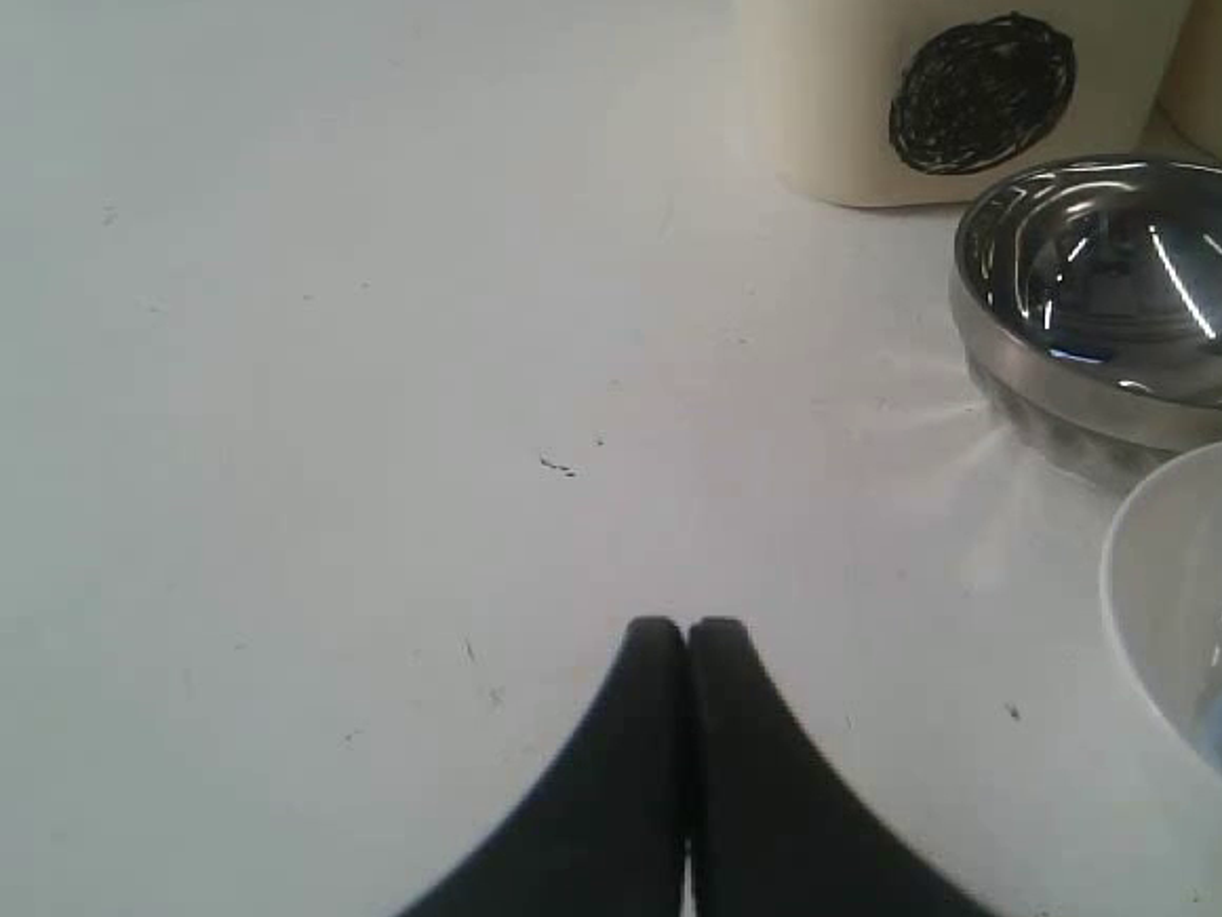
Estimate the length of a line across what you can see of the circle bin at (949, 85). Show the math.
Real span: about 14.6 cm
Edges: (746, 82), (1159, 82)
Apparent span = 1159 - 746 = 413 px
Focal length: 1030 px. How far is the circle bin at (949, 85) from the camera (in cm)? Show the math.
Distance = focal length * real span / apparent span = 1030 * 14.6 / 413 = 36.4 cm
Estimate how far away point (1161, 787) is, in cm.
22.3
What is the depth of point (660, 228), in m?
0.399
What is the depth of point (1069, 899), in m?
0.207
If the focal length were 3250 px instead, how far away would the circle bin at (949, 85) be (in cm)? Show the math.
Distance = focal length * real span / apparent span = 3250 * 14.6 / 413 = 114.9 cm
